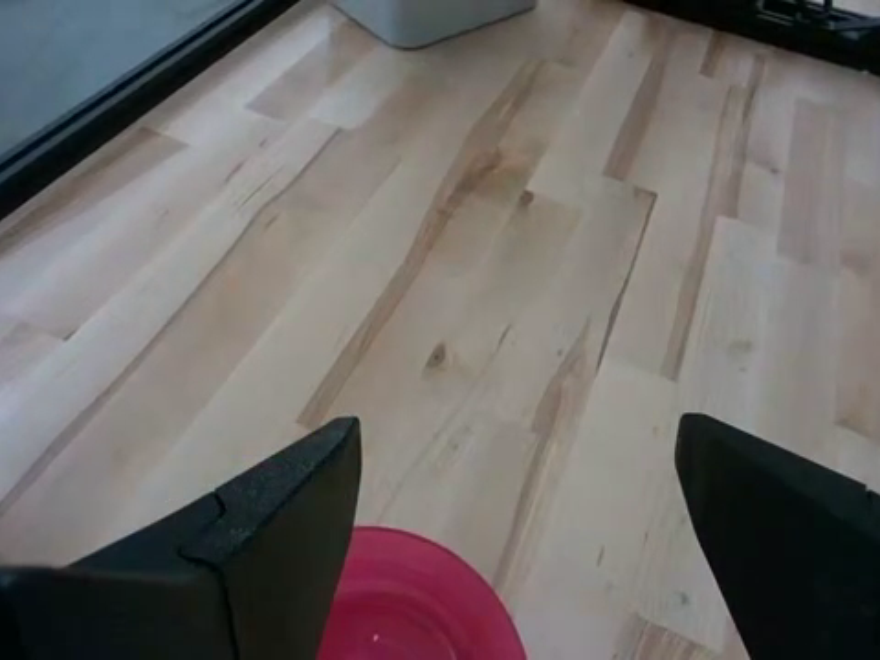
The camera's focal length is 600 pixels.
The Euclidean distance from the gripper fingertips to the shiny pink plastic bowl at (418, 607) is 16 cm.
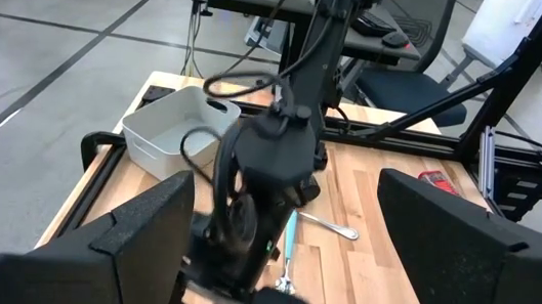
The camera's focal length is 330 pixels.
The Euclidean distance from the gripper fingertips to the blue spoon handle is 44 cm.
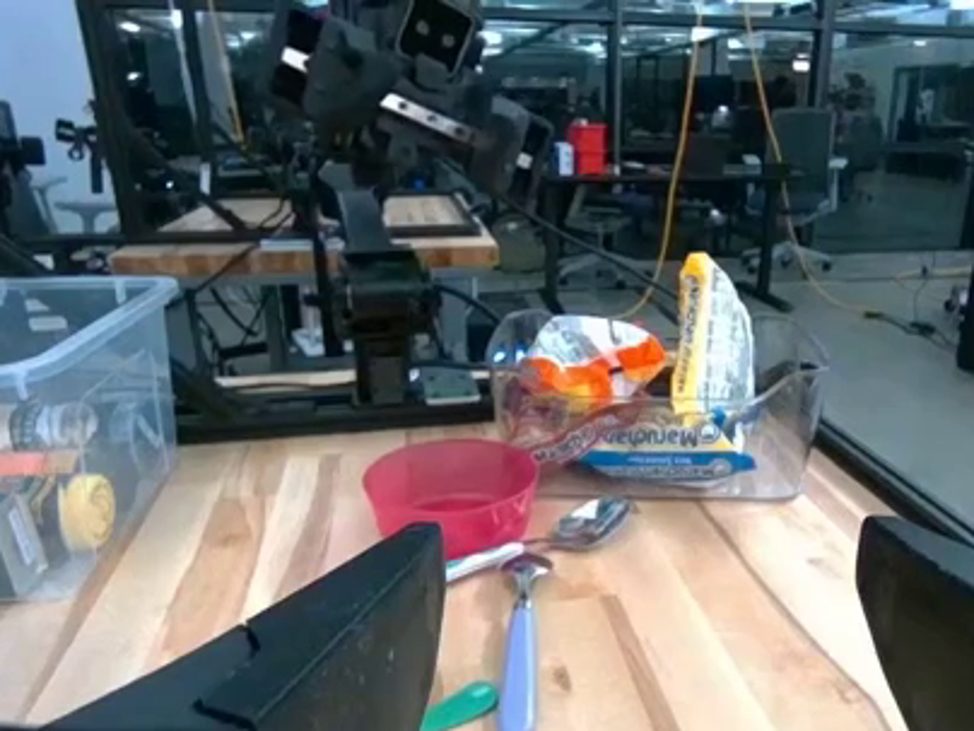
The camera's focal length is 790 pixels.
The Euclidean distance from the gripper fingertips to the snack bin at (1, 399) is 45 cm.
